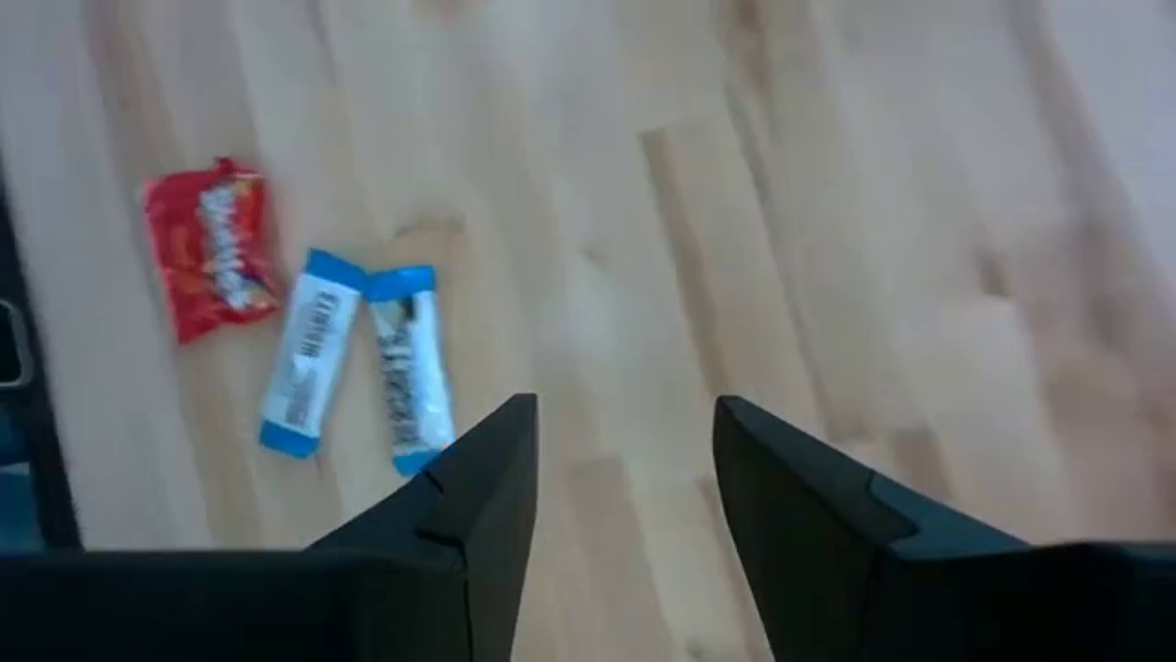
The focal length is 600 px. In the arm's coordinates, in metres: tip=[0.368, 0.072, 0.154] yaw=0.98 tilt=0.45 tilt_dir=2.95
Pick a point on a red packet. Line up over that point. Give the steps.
Red packet: at (203, 203)
Going straight down, the gripper lands at: (676, 389)
Offset right in the picture ≈ -0.218 m
Offset up in the picture ≈ 0.085 m
Picture right, in the arm's axes = (cos(yaw), sin(yaw)) = (cos(0.98), sin(0.98)) = (0.557, 0.830)
Picture up, in the arm's axes = (-sin(yaw), cos(yaw)) = (-0.830, 0.557)
Move = offset right × picture right + offset up × picture up = -0.218 × (0.557, 0.830) + 0.085 × (-0.830, 0.557) = (-0.192, -0.134) m
Goal = tip + move = (0.368, 0.072) + (-0.192, -0.134) = (0.176, -0.062) m
Distance to move = √((-0.192)² + (-0.134)²) = 0.234 m
Lined up before the move (within 0.02 m)? 0.234 ≥ 0.02, so no
